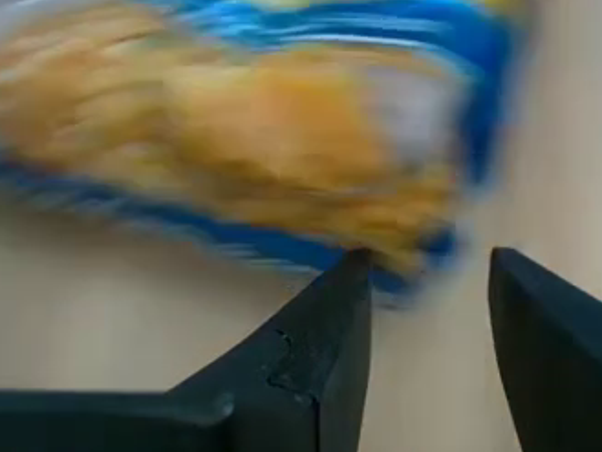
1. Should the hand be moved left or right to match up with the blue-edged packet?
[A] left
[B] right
A
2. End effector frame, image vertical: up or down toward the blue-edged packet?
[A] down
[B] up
B
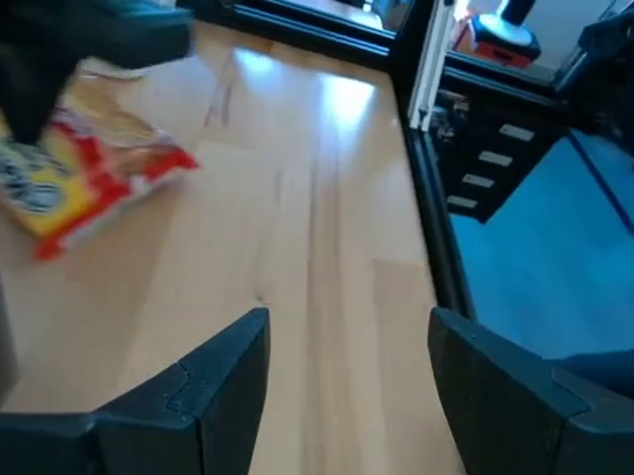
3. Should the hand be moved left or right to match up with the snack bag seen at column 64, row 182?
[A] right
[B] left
B
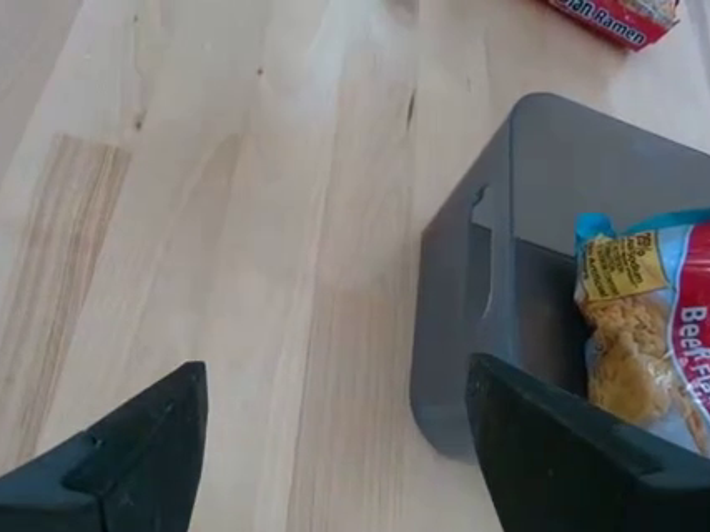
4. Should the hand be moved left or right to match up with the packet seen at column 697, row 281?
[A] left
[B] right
B
